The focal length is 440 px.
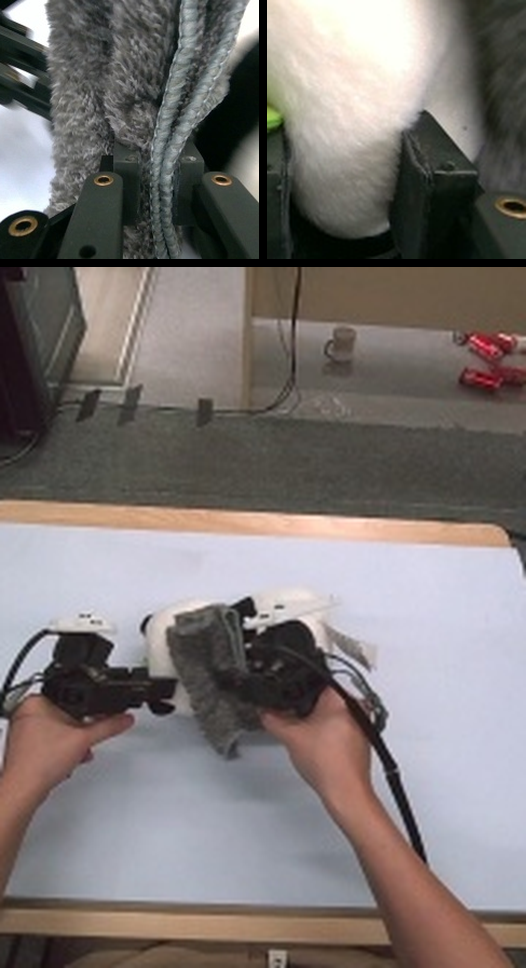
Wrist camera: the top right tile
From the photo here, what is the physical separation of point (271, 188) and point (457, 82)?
0.055 m

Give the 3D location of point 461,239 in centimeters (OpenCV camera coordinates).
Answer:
(1.1, 1.9, 8.2)

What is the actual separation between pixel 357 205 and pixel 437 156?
2.3 cm

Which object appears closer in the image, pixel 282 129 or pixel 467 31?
pixel 282 129

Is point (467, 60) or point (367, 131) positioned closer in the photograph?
point (367, 131)

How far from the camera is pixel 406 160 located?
0.285ft

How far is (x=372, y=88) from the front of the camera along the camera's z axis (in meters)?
0.085

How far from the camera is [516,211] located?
77 mm

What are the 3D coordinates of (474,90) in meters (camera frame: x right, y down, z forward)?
(0.017, -0.009, 0.110)

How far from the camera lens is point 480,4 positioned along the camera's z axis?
0.114m

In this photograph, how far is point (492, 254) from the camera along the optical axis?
0.068m

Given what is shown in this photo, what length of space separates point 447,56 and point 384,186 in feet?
0.116

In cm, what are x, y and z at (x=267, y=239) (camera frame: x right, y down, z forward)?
(-2.3, 2.0, 7.7)

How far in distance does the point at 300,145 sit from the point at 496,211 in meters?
0.038

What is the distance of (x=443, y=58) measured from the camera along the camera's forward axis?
10.1 cm

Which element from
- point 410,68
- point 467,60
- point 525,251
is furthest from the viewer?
point 467,60

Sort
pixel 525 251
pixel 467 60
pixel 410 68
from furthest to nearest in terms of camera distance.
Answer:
pixel 467 60, pixel 410 68, pixel 525 251

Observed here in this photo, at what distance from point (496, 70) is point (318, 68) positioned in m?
0.058

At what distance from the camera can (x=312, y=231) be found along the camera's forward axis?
0.324 ft

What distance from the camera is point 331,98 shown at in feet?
0.275

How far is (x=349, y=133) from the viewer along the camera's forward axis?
8.7 cm

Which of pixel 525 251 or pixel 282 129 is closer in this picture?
pixel 525 251

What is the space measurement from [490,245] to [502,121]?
5.6 cm
